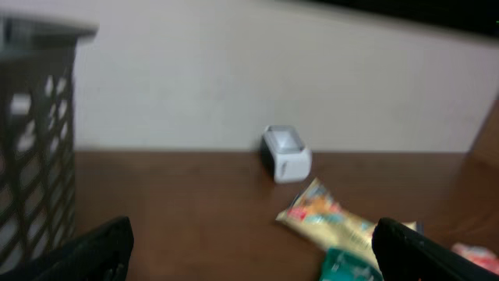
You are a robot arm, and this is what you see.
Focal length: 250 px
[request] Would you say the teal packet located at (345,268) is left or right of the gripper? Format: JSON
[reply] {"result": "right"}
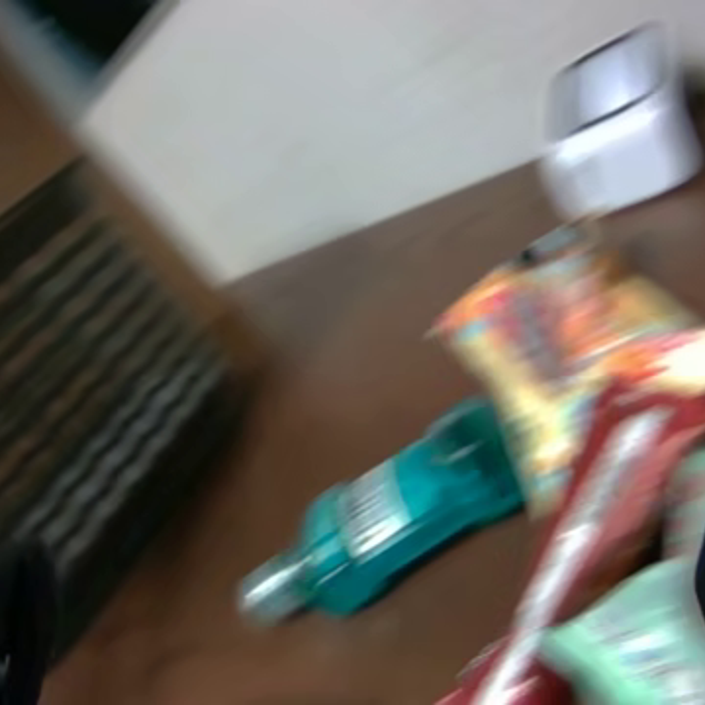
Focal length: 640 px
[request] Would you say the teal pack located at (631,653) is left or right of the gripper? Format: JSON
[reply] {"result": "right"}
